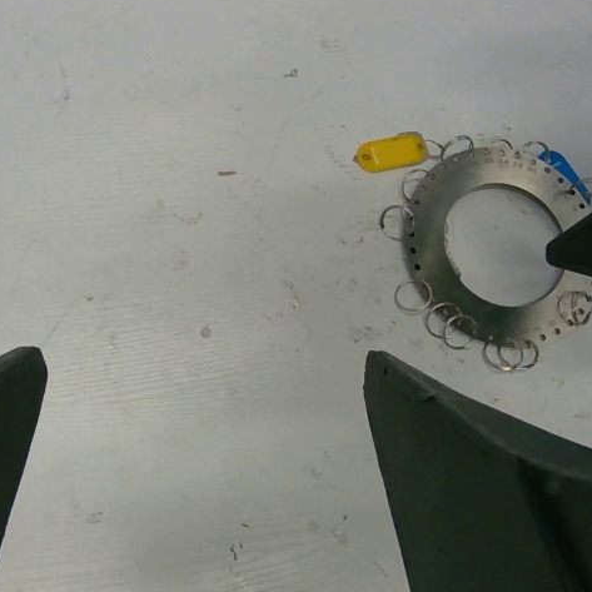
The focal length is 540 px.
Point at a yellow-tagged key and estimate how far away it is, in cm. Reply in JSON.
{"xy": [394, 153], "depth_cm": 37.4}
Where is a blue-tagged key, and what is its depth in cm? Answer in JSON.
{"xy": [550, 157], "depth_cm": 38.2}
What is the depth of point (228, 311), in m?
0.346
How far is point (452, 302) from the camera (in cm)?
35.2
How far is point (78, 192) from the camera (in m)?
0.359
